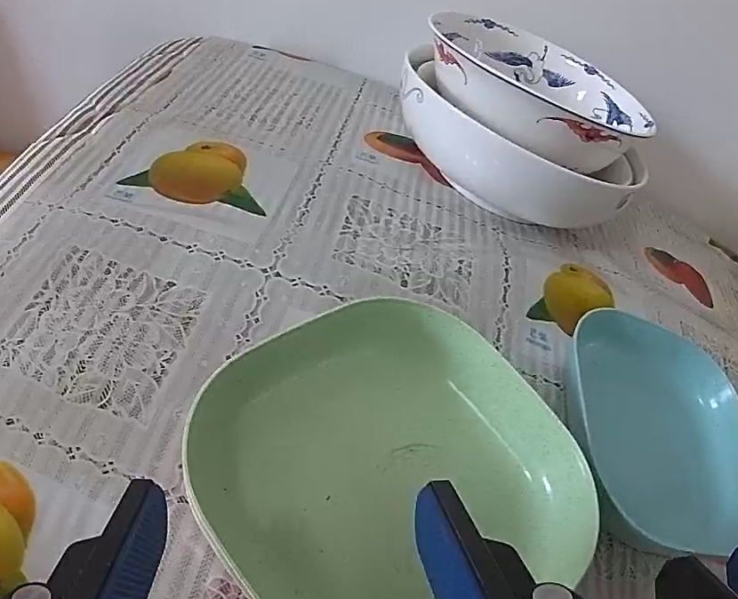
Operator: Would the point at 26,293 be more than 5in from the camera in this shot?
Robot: yes
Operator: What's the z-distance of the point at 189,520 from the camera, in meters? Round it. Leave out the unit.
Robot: 0.18
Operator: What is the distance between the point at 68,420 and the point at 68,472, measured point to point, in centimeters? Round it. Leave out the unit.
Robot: 2
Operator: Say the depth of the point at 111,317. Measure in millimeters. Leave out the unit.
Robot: 224
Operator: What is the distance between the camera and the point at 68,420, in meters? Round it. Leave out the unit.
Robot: 0.18
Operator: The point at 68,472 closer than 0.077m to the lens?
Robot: no
